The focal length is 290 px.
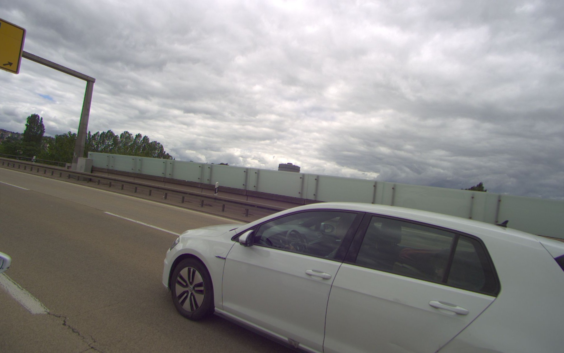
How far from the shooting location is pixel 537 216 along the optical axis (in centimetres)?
811

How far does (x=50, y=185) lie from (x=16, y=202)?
7.73 metres

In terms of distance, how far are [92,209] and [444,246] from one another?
9.71 metres

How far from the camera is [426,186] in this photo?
9.52m

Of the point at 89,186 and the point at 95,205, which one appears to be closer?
the point at 95,205

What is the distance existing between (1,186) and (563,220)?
19.9m

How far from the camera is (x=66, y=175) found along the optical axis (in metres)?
22.7

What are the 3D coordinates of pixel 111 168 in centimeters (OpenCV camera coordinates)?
(-1163, -105, 1966)

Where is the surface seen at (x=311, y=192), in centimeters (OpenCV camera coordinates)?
(115, 33, 1178)

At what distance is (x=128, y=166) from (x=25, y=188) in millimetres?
6387

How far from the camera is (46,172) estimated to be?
73.7 feet

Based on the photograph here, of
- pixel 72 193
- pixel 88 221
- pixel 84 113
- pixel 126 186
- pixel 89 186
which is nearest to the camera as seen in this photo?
pixel 88 221

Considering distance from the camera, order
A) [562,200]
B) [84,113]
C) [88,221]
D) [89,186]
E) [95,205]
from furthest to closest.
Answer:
[84,113] > [89,186] > [95,205] > [562,200] > [88,221]

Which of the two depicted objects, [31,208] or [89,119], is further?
[89,119]

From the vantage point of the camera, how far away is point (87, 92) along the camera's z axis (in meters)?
21.9

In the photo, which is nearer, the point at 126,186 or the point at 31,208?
the point at 31,208

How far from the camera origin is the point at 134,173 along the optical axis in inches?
709

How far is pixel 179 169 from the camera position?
52.4 ft

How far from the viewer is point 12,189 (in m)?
11.6

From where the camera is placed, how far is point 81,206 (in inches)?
371

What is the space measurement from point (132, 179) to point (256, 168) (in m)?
9.65

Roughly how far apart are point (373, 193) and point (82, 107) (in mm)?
22498

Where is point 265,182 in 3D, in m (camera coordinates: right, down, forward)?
(-0.79, -0.08, 12.90)
